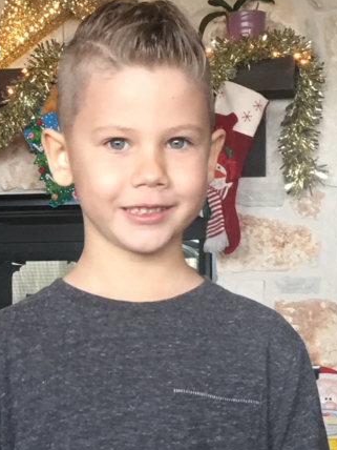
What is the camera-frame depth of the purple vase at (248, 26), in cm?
303.3
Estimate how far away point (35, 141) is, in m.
3.055
